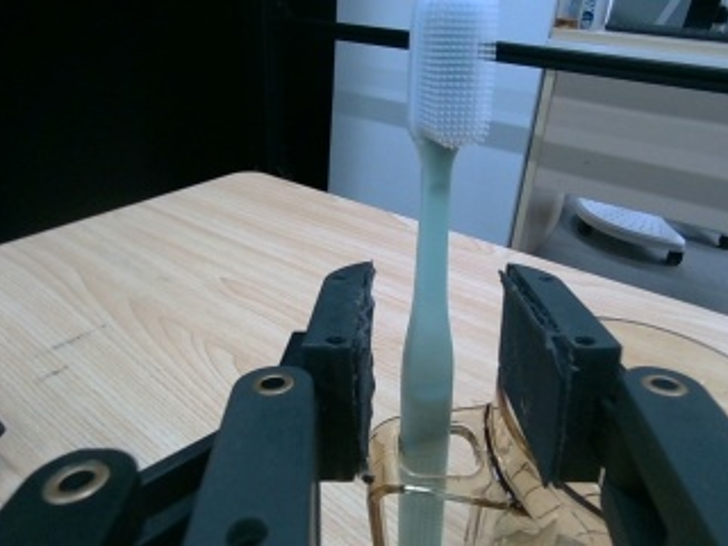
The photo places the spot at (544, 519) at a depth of 8.4cm.
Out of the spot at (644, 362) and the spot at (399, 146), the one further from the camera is the spot at (399, 146).
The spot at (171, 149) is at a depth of 143.4cm.
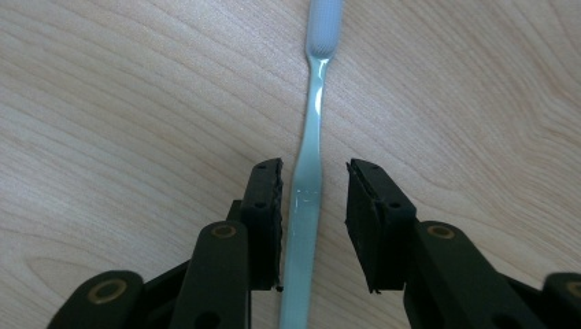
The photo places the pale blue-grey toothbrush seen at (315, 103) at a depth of 12.4cm.
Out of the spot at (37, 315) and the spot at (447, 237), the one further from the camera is the spot at (37, 315).
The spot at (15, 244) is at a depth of 12.5cm.
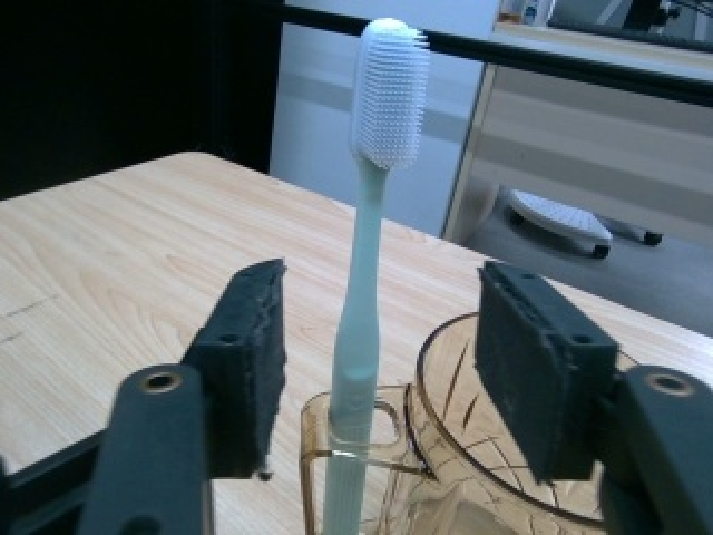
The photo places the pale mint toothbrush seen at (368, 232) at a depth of 11.6cm.
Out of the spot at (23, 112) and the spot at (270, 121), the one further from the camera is the spot at (270, 121).
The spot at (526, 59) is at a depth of 102.1cm.
